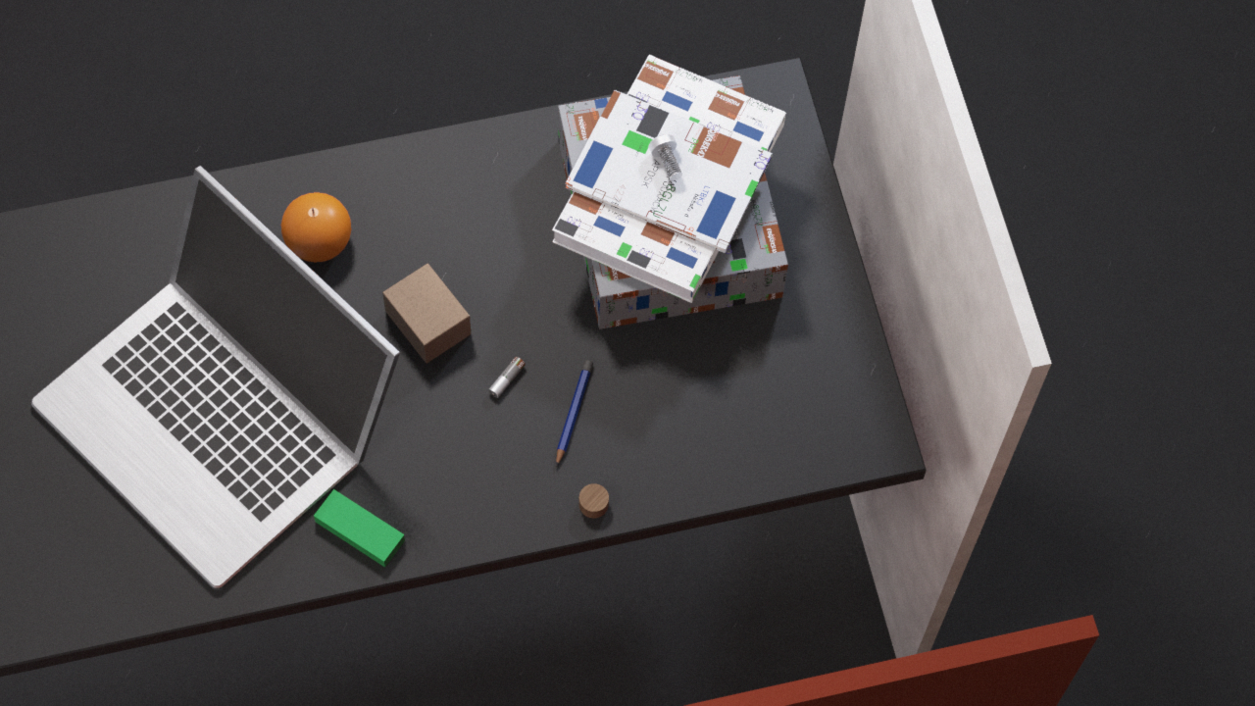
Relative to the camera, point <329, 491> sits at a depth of 9.1 feet.
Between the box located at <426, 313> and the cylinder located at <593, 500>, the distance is 0.9 feet.
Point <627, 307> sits 9.3 feet from the camera.
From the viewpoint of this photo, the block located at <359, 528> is 9.0 feet away.
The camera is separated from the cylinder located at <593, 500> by 9.1 feet.
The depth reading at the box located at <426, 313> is 9.3 feet.
